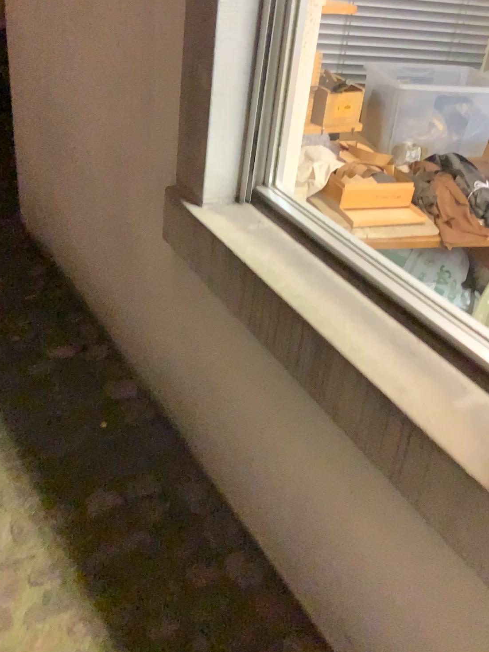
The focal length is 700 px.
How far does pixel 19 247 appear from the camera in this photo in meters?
3.12

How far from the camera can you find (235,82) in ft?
4.82

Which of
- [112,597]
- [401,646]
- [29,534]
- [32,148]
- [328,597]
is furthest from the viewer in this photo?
[32,148]

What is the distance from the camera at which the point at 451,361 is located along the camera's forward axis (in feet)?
3.78

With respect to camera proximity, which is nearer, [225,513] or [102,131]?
[225,513]

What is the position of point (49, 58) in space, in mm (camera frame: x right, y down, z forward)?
(-695, -952, 2490)

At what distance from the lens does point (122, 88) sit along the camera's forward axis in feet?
6.21

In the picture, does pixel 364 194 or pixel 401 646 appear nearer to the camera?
pixel 401 646

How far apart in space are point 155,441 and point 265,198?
0.77 meters

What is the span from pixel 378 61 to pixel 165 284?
1925mm

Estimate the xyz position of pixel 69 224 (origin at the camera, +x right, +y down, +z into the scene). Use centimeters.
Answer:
(-65, -38, 261)

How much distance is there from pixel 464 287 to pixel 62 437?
1647 millimetres

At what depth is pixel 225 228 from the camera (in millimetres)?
1489

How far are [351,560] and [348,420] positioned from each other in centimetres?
29

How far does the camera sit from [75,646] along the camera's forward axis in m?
1.39

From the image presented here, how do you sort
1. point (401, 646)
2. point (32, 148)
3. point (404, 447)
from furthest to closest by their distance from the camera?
1. point (32, 148)
2. point (401, 646)
3. point (404, 447)

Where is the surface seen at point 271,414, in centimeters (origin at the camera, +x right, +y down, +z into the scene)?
(6, 18, 145)

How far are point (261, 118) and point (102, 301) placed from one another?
3.58 feet

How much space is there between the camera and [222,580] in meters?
1.55

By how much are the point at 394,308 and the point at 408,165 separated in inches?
56.4

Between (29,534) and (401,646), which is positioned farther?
(29,534)

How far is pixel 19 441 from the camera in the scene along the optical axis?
1.94 m

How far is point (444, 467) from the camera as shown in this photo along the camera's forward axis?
3.24 ft
